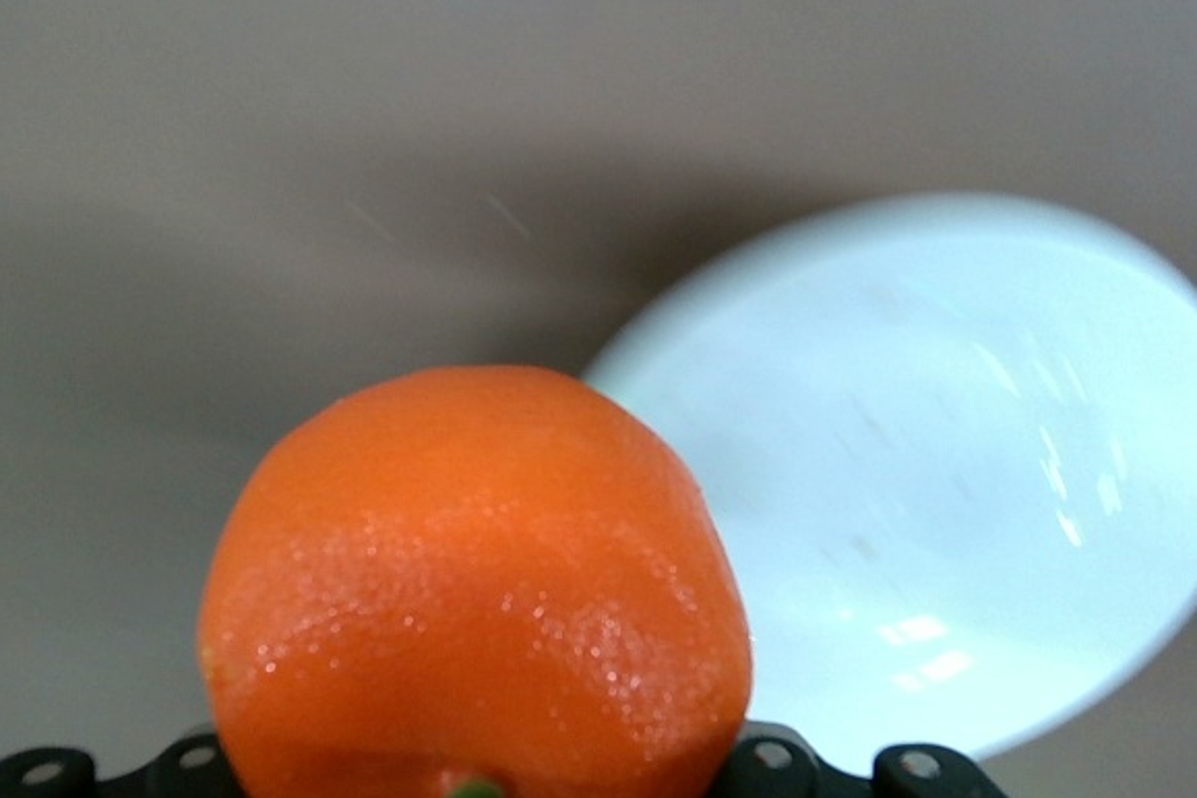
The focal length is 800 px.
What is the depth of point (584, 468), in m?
0.099
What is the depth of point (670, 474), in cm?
10.9
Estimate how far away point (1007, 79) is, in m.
0.226
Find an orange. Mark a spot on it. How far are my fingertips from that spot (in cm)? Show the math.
Where the fingertips would meet: pixel (500, 669), depth: about 16.4 cm
Orange: pixel (472, 621), depth: about 9.2 cm
Ahead = object depth - fingertip depth = 9.2 - 16.4 = -7.2 cm
Right of the fingertips: about 0.1 cm
Down from the fingertips: about -3.3 cm
Straight-line distance = sqrt(ahead^2 + right^2 + down^2) = sqrt((-7.2)^2 + 0.1^2 + (-3.3)^2) = 7.9 cm
